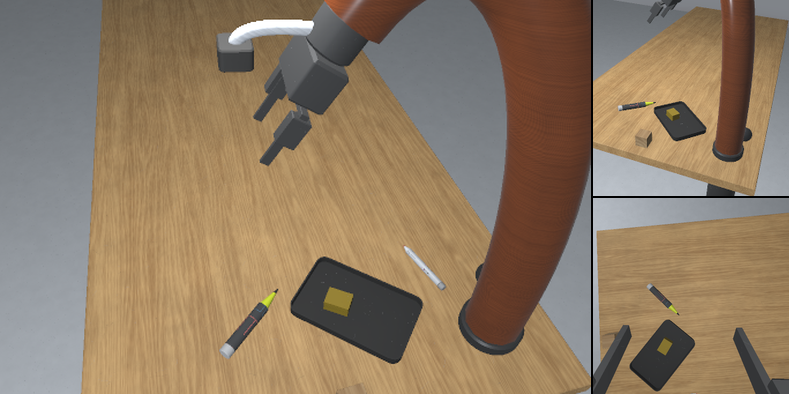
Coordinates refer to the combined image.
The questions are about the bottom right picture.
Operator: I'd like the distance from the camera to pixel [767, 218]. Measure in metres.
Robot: 0.430 m.
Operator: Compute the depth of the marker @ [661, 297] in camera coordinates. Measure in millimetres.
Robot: 376 mm.
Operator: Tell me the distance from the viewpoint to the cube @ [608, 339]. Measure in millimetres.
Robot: 343 mm.
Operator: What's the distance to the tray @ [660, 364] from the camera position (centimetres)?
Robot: 37.7 cm.
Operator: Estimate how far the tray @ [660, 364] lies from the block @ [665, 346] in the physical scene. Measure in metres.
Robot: 0.064 m.
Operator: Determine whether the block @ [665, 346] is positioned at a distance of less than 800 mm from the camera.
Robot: Yes.
